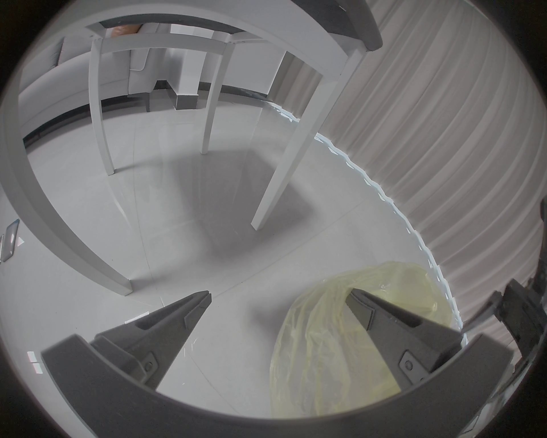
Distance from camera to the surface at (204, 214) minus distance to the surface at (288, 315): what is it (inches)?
Around 2.7 in.
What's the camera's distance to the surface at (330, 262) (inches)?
Around 16.8 in.
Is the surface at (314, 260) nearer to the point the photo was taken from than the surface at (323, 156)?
Yep.
